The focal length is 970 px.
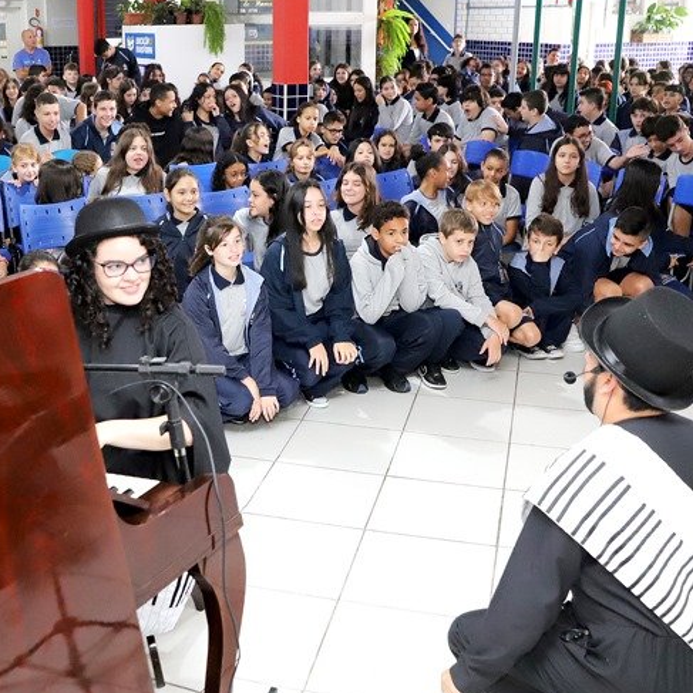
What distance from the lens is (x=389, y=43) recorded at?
13467mm

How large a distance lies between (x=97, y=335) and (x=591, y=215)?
4.84m

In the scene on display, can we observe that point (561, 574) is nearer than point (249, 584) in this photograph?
Yes

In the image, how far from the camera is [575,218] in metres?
6.79

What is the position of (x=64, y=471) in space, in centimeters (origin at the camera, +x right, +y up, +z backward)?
(-47, -21, -163)

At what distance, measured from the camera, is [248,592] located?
11.2ft

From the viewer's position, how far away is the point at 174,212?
5.58 m

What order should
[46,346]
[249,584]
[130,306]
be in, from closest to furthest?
[46,346]
[130,306]
[249,584]

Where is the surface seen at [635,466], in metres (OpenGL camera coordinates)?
(0.64, -0.27, -2.16)

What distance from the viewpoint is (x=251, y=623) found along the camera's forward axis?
3.27m

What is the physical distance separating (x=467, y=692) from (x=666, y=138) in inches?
236

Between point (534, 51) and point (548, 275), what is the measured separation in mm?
6361

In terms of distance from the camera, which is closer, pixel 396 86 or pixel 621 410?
pixel 621 410

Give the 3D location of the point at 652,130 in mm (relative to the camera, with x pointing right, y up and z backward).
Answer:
(2374, 1678, -7595)

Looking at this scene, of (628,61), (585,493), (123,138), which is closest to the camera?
(585,493)

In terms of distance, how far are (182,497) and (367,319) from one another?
3.35m

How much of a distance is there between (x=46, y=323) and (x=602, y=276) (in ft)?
16.2

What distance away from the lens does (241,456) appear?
4503 mm

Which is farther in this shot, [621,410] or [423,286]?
[423,286]

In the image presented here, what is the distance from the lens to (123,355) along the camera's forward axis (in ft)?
8.99

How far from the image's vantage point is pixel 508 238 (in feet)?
23.6

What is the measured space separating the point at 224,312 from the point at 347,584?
65.3 inches

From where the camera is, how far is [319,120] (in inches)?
333
